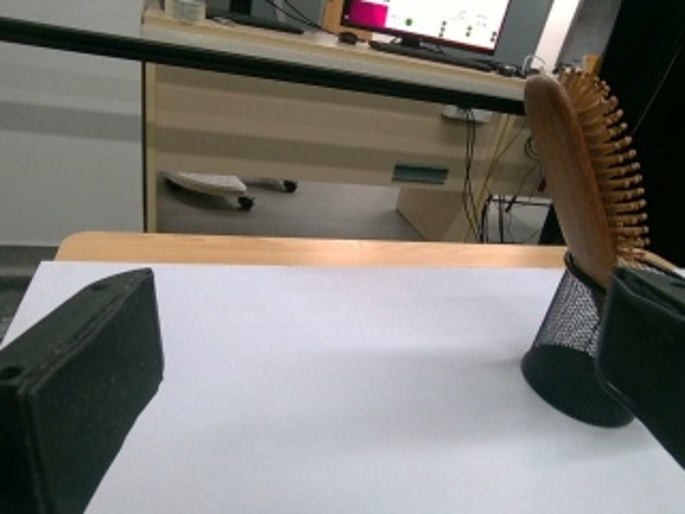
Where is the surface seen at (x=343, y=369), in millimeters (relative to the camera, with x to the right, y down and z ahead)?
(1, 78, 323)

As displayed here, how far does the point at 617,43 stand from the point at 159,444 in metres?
1.51

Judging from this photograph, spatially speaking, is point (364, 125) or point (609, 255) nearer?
point (609, 255)

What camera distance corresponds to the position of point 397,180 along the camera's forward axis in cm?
163.5

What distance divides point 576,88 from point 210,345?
0.27 meters

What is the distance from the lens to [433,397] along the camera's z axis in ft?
1.04

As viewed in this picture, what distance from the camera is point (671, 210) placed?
4.765ft

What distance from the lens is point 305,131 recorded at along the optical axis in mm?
1447

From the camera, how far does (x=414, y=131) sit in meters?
1.54

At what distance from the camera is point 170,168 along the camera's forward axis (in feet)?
4.56

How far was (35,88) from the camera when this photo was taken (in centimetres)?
114.2

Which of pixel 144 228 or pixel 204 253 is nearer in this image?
pixel 204 253

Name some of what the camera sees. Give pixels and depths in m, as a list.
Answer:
- cup (561, 354): 0.323 m

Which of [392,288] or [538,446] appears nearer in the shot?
[538,446]

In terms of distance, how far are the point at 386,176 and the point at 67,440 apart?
5.223 ft

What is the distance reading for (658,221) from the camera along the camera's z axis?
150.8 cm

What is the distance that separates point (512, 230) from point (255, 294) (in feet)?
6.24

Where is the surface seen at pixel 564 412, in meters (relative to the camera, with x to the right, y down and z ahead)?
(0.155, 0.109, 0.329)
